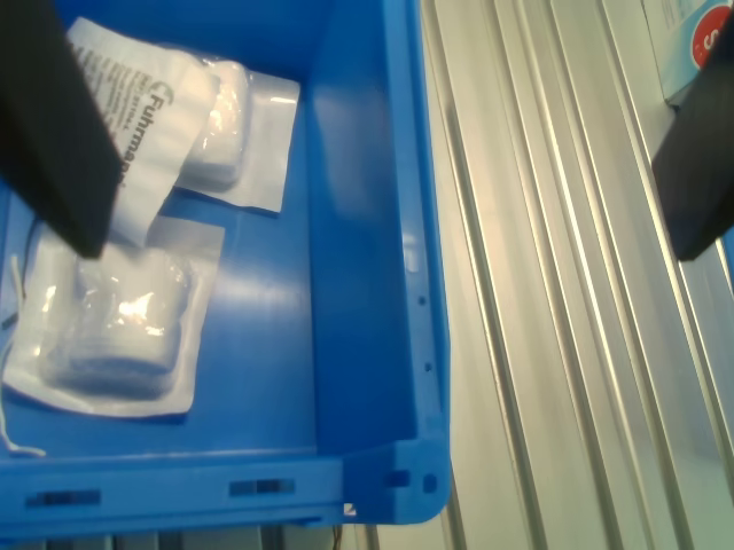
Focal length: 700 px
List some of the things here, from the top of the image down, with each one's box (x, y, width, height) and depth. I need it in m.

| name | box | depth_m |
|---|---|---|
| blue plastic bin | [0, 0, 451, 542] | 0.303 |
| white packaged bandage | [68, 18, 151, 228] | 0.264 |
| white packaged bandage | [175, 58, 124, 154] | 0.320 |
| white packaged bandage | [3, 218, 221, 199] | 0.261 |
| white string | [0, 256, 46, 201] | 0.287 |

